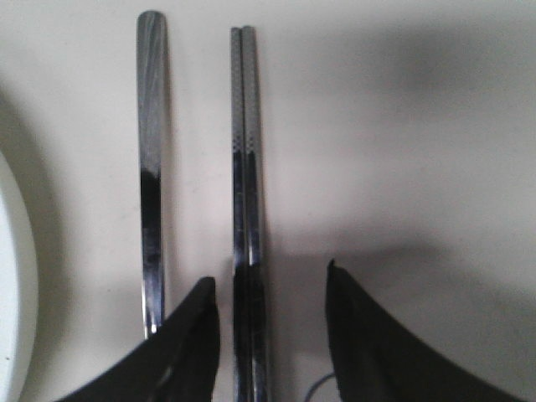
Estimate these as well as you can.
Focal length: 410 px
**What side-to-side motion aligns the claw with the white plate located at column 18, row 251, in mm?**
Left: 78 mm

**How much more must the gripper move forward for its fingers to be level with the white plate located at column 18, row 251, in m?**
0.013 m

